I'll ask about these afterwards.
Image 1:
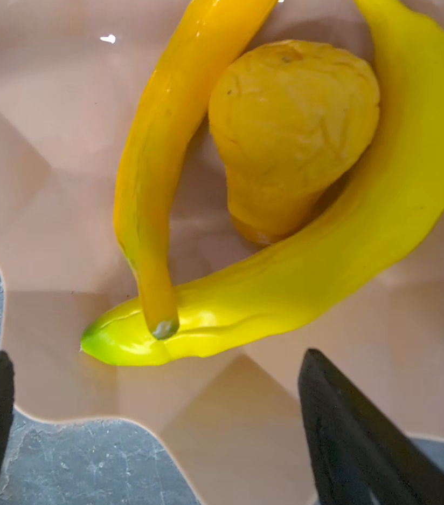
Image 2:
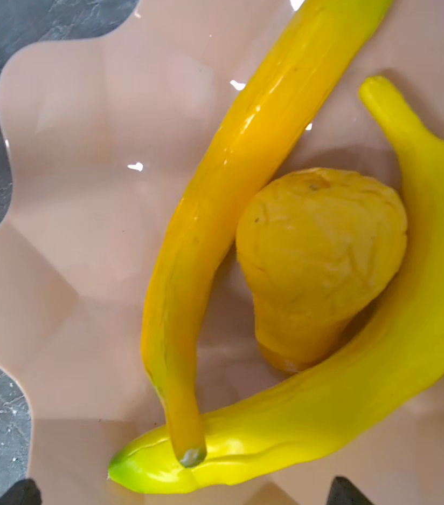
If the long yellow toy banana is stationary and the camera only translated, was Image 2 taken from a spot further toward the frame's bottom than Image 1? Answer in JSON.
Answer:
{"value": "no"}
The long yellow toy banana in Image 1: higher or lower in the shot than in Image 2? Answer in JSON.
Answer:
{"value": "higher"}
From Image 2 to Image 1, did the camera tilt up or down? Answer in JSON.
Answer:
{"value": "down"}
